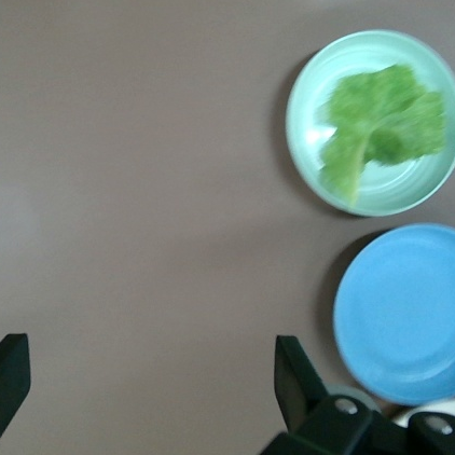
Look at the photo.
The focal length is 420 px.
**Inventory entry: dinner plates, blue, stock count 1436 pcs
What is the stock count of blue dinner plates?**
1436 pcs

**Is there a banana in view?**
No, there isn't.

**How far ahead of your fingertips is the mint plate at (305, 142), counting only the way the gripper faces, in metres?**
0.301

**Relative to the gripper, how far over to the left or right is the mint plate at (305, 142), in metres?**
0.149 to the right

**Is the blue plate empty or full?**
Empty

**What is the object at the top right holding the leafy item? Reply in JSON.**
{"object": "plate"}

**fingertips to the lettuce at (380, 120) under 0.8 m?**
Yes.

